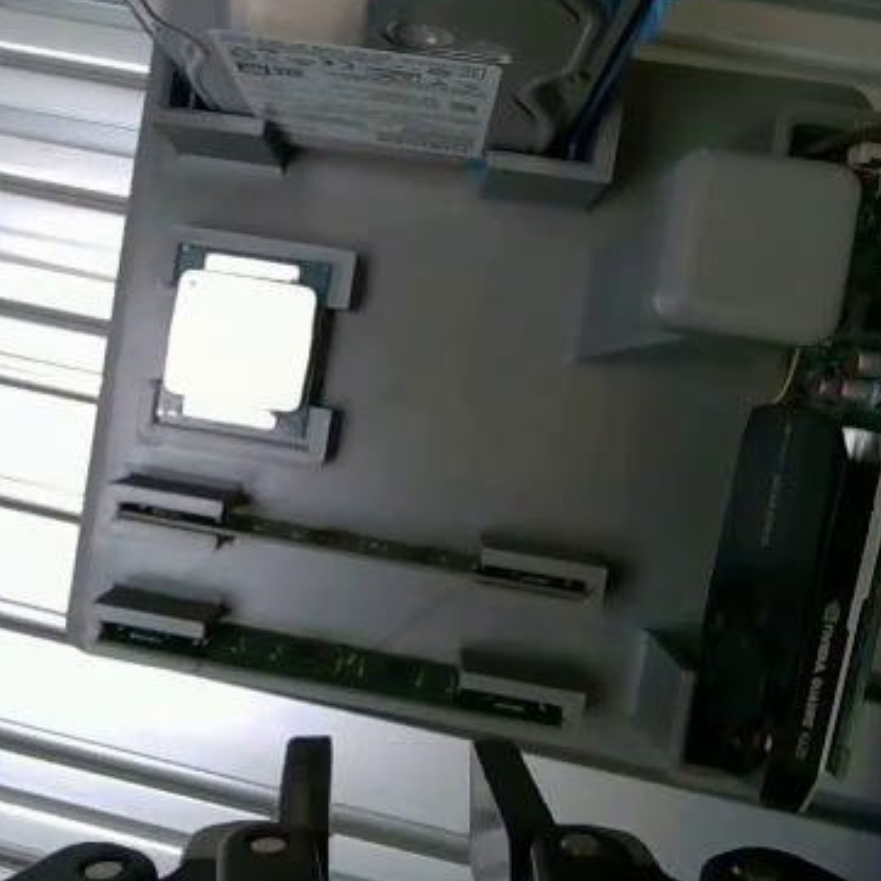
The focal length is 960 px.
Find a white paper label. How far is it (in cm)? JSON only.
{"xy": [366, 83], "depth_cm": 21.7}
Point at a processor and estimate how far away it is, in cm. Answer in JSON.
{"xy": [247, 344], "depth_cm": 28.4}
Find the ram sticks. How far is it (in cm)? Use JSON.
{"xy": [356, 541], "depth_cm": 29.0}
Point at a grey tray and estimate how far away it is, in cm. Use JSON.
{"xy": [497, 419], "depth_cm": 29.0}
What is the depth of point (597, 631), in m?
0.29
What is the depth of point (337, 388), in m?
0.29
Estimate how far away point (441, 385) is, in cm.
29.2
